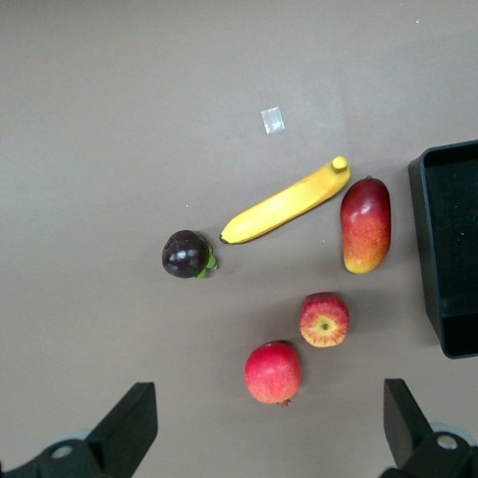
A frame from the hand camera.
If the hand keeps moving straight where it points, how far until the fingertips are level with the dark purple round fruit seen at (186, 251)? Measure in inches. approximately 12.7 inches
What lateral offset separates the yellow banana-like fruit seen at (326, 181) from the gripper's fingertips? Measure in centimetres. 4.5 centimetres to the right
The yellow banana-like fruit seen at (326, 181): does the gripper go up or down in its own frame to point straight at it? up
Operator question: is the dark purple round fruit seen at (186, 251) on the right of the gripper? no
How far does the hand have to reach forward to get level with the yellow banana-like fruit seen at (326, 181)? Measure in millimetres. approximately 308 millimetres
